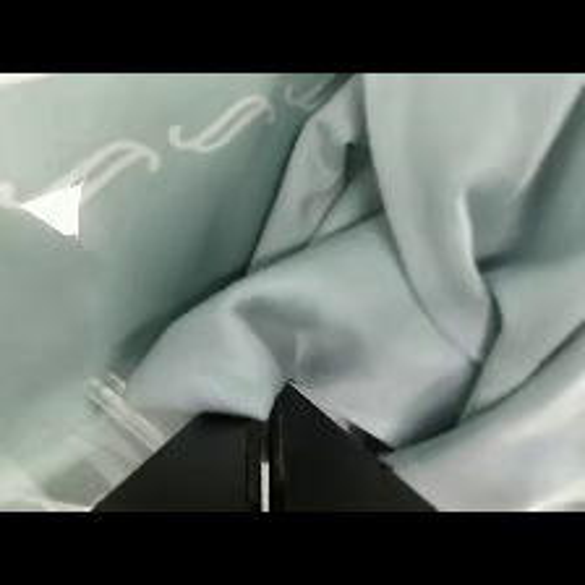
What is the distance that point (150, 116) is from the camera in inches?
4.57

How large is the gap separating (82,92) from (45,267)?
32mm

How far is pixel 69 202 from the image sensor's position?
0.111 meters

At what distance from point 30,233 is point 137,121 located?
28mm

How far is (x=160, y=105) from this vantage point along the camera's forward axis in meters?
0.117

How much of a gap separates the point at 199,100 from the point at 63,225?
0.119 ft

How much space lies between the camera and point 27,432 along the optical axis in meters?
0.132

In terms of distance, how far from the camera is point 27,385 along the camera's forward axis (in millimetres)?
125

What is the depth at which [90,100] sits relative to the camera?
10.5 cm

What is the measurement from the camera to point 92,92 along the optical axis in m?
0.104

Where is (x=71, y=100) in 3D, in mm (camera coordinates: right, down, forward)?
(-33, -33, 102)

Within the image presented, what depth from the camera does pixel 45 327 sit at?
121 millimetres

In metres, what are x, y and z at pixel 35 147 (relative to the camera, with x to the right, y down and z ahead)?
(-0.038, -0.025, 0.101)

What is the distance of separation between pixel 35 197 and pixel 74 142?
0.011m

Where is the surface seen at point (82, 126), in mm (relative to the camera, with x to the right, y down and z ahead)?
(-32, -30, 106)

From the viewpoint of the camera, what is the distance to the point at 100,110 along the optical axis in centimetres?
10.7

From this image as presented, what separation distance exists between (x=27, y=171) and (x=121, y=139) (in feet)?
0.062
